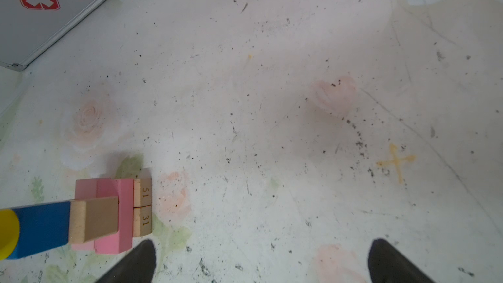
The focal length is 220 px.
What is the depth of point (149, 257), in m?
0.088
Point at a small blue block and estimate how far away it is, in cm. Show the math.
Pixel: (45, 220)
Edge pixels: (35, 205), (41, 251)
Size in pixels = √((41 - 35)² + (251 - 205)²) = 46 px
True size ≈ 3.1 cm
Depth = focal length × true size / size in pixels = 220 × 3.1 / 46 = 14.8 cm
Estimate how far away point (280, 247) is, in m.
0.179
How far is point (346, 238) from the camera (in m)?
0.166
